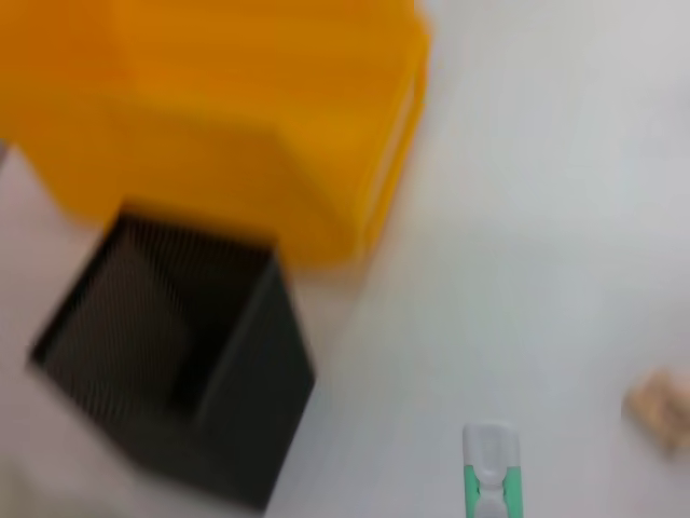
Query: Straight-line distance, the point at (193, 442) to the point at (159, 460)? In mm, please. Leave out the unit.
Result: 44
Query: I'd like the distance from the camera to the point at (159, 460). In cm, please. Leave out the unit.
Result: 26.7
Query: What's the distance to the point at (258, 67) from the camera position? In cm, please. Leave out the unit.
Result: 40.8
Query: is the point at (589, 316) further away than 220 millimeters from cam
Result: yes
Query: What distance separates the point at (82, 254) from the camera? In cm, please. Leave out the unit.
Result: 37.7
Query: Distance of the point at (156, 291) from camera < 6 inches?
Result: no
